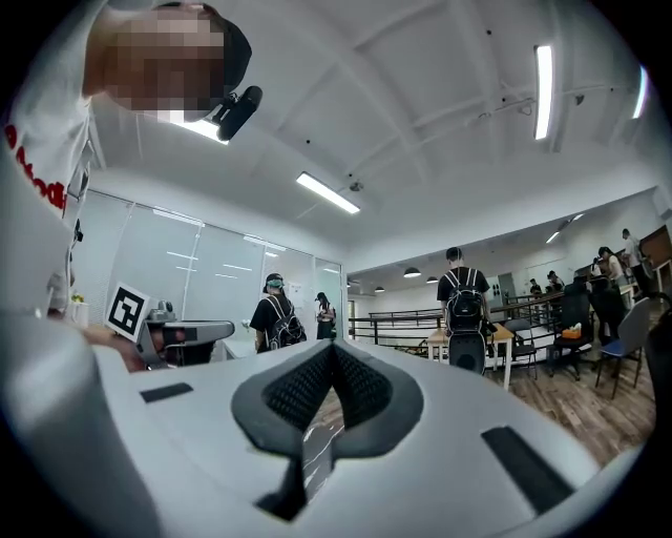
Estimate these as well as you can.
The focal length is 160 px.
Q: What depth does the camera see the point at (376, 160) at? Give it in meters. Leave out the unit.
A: 2.57
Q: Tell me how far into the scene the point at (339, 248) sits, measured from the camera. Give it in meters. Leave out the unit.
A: 4.22
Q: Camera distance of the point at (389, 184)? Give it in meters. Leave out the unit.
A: 3.05
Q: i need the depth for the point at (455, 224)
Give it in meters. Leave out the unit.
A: 2.47
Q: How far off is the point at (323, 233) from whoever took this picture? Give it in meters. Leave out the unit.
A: 3.93
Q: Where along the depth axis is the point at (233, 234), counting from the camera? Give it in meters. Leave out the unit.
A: 2.32
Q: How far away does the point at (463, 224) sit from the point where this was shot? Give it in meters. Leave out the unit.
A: 2.36
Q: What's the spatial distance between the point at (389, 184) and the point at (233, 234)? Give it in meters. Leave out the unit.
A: 3.13
